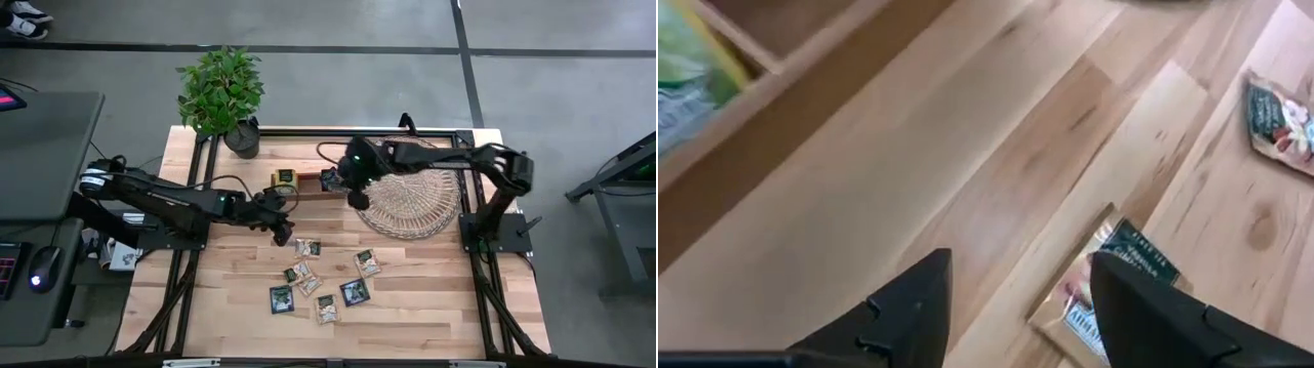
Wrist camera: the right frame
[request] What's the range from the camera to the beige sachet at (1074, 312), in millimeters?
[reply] Roughly 193 millimeters.
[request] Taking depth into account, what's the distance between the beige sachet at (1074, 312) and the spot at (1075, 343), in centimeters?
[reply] Roughly 1.4 centimeters.
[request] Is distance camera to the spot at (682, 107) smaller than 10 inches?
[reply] Yes.
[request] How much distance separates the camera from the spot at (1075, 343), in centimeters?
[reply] Roughly 18.9 centimeters.
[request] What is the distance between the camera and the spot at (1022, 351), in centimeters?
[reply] Roughly 18.5 centimeters.
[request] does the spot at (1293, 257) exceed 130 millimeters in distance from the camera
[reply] Yes.
